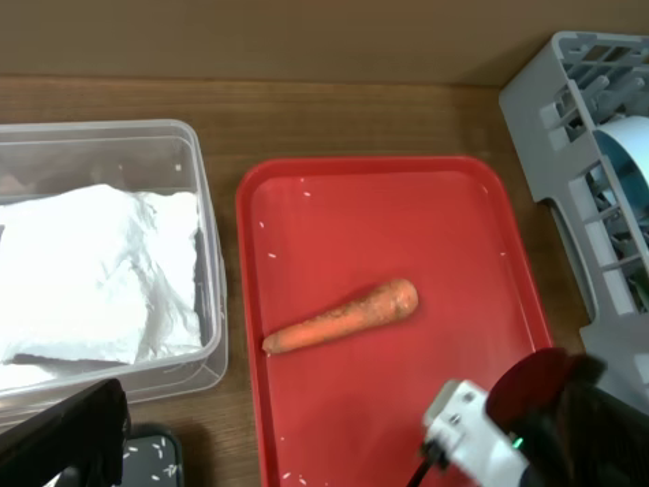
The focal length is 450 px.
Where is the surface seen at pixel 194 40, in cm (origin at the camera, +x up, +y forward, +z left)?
(19.9, 44.0, 12.7)

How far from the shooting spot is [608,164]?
42.0 cm

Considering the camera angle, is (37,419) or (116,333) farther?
(116,333)

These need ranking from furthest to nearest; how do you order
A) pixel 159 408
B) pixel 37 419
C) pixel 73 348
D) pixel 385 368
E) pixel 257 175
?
pixel 257 175 → pixel 385 368 → pixel 159 408 → pixel 73 348 → pixel 37 419

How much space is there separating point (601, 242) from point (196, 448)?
42.9 centimetres

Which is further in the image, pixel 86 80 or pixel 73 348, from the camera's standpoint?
pixel 86 80

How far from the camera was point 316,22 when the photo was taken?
0.437 meters

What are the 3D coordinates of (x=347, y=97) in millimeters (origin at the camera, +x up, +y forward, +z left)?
(171, 521, -28)

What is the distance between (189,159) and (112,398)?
286 mm

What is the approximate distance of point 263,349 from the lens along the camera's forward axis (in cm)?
39.5

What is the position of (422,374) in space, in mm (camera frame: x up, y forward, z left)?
(-123, 414, -93)

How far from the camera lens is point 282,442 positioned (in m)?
0.371

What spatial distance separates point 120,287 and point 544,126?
466 mm

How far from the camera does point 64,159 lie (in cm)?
35.8

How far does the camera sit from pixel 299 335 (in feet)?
1.268

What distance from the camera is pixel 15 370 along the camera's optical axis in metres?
0.348

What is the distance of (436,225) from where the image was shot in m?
0.477

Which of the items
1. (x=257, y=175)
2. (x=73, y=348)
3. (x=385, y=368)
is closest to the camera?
(x=73, y=348)

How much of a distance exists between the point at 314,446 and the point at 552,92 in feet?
1.458

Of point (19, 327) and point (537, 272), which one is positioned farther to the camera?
point (537, 272)

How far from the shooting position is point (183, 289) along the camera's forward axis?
38.5 cm

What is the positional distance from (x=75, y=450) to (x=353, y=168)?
419mm

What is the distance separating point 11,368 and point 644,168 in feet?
1.855
